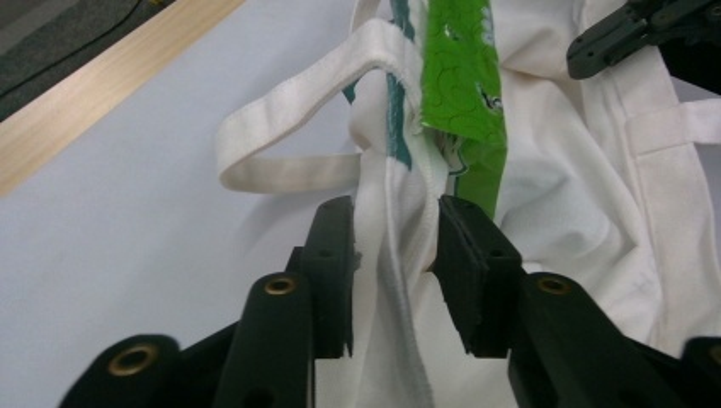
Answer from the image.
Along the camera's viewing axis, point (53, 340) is 20.8 cm out.
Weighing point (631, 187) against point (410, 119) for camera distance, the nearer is point (410, 119).
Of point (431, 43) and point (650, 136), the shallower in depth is point (431, 43).
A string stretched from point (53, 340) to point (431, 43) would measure 25.3 cm.
